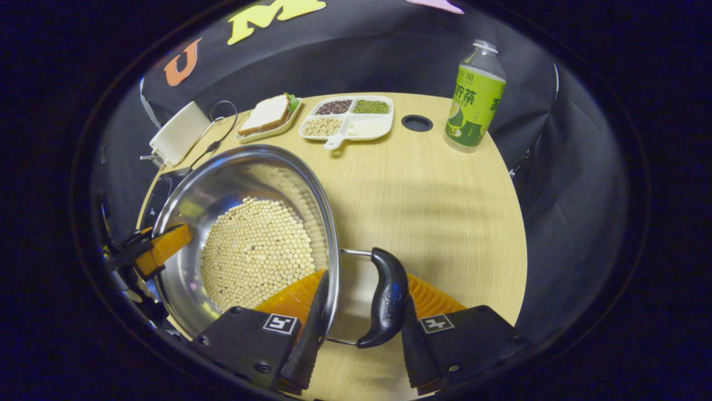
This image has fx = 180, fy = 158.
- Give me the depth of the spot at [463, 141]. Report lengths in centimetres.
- Estimated at 20.8 cm.
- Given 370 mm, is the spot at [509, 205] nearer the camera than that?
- yes
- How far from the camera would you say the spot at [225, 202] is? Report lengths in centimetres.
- Depth: 21.5 cm.
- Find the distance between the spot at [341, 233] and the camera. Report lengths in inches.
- Maybe 7.6 in.
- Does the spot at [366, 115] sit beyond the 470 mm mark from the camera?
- no
